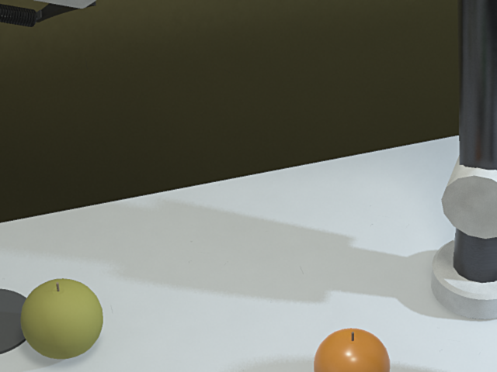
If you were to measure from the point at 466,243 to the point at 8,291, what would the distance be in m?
0.485

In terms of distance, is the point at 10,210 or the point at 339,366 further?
the point at 10,210

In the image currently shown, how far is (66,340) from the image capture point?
151.6cm

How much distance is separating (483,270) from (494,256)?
0.066 ft

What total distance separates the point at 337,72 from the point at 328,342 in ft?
2.025

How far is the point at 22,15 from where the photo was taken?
1.631 m

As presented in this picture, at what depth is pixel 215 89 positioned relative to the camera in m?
1.983

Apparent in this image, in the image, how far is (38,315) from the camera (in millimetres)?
1517

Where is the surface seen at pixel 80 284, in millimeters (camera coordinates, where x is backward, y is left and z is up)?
(-1546, 169, -98)

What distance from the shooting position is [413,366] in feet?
5.058

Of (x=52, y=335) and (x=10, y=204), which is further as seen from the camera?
(x=10, y=204)

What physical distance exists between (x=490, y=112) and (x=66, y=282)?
1.478 ft

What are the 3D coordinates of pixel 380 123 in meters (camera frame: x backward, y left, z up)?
(-2.094, -0.180, 0.085)

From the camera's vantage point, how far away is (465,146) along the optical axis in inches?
58.89

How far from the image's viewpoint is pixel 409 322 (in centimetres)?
159.2

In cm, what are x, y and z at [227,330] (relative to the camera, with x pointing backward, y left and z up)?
(-158.9, 2.1, -14.9)

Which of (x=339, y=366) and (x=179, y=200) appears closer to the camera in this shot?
(x=339, y=366)

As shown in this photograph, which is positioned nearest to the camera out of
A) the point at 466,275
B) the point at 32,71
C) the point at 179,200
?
the point at 466,275

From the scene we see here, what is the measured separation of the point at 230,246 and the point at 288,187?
123 millimetres

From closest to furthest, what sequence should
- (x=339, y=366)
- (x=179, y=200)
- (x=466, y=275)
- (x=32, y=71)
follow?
(x=339, y=366)
(x=466, y=275)
(x=179, y=200)
(x=32, y=71)

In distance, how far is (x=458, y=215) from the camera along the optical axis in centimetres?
152.6

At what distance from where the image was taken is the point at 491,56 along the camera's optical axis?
141.9cm

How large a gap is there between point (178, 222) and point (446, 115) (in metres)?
0.542
